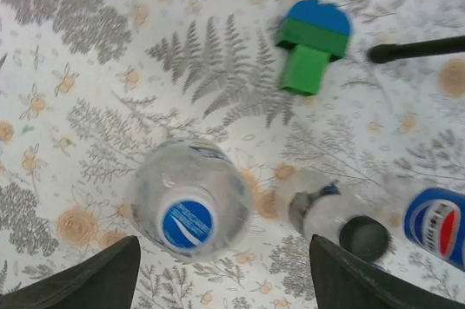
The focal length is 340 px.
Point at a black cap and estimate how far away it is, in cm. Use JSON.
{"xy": [364, 238], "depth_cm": 22.1}
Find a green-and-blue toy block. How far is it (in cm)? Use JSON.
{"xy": [309, 44], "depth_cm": 31.1}
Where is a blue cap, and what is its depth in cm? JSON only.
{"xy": [189, 224], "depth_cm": 16.2}
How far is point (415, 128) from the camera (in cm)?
37.2
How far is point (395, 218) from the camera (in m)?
0.39
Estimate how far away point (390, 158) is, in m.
0.38
